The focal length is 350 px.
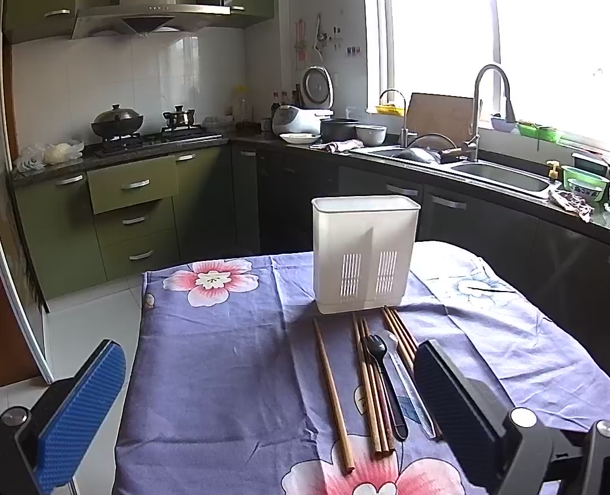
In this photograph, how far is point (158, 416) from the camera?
31.8cm

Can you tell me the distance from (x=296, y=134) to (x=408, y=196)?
79.2 cm

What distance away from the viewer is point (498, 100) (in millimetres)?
1359

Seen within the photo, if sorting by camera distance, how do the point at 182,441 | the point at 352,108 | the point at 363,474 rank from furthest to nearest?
the point at 352,108, the point at 182,441, the point at 363,474

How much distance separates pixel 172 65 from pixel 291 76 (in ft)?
2.794

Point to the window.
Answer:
[496, 42]

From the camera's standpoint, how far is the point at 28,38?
4.361ft

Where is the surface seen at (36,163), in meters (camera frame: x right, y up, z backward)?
(-1.465, 0.476, -1.459)

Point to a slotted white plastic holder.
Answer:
[361,253]

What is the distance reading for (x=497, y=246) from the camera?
947 mm

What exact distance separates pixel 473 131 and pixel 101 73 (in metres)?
2.194

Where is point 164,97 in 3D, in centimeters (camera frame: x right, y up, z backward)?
(-96.3, 106.6, -214.6)

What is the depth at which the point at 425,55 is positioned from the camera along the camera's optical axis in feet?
5.328

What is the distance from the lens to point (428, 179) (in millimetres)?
1082

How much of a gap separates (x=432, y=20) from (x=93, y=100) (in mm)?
2113

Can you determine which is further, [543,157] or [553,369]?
[543,157]

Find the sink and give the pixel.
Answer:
(496, 174)

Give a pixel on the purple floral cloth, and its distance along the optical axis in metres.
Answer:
(226,415), 0.331 metres

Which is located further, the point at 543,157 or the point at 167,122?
the point at 167,122

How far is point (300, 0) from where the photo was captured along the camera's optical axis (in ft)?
6.353

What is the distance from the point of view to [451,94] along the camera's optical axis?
159.5 centimetres
